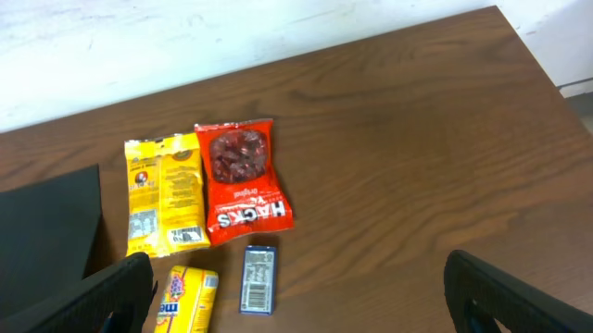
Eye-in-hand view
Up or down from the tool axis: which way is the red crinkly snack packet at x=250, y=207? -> Down.
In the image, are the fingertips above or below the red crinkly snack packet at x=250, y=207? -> Below.
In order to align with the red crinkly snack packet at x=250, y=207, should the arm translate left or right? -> Left.
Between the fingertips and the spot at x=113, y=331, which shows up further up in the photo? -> The fingertips.
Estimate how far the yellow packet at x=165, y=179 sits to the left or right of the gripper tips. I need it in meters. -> 0.174 meters to the left.
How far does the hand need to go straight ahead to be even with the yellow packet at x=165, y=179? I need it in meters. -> 0.284 meters.
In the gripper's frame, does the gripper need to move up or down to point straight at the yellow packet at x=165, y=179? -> Down.
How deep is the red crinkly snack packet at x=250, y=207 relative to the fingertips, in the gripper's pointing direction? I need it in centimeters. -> 25.7 centimeters.
